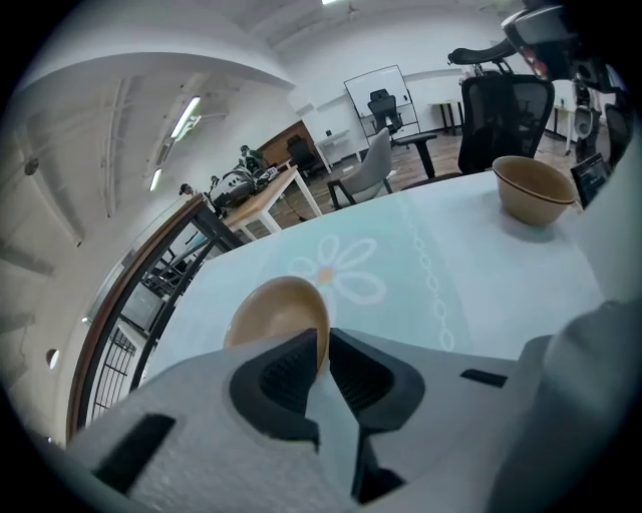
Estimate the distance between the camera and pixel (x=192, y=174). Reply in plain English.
3936 millimetres.
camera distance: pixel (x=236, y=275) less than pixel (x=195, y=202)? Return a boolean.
True
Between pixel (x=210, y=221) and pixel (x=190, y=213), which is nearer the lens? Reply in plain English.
Pixel (x=190, y=213) is closest.
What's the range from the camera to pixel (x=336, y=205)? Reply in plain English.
Looks like 1051 millimetres.
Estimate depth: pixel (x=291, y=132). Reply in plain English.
3162 millimetres from the camera.
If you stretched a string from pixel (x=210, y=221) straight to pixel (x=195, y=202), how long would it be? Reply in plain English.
~129 millimetres
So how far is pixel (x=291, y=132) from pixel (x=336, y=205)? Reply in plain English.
It comes to 3559 millimetres.
